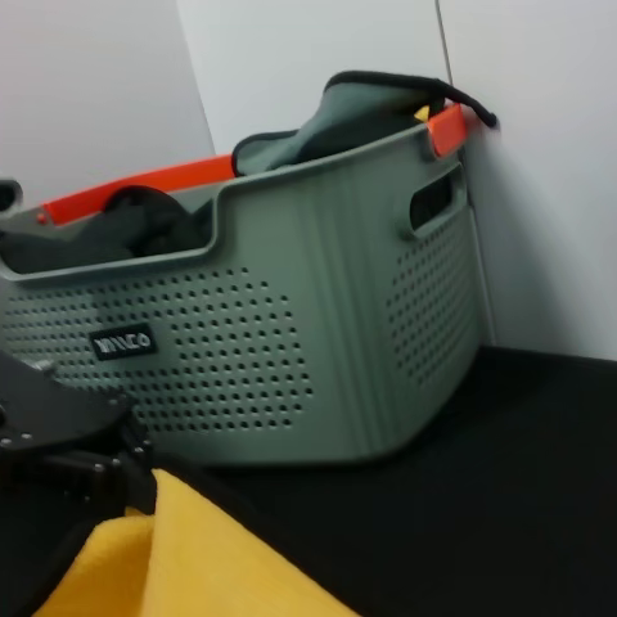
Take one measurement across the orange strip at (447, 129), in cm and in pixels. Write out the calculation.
True size ≈ 2.7 cm
Edges: (443, 111), (453, 150)
Apparent size = √((453 − 443)² + (150 − 111)²) = 40 px
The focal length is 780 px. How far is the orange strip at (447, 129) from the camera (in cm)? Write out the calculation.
Distance = focal length × true size ÷ apparent size = 780 × 2.7 ÷ 40 = 52.6 cm
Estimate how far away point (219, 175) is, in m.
0.739
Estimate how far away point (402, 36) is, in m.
0.612
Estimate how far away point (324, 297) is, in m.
0.442
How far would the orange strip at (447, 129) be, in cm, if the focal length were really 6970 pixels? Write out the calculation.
Distance = focal length × true size ÷ apparent size = 6970 × 2.7 ÷ 40 = 470.5 cm
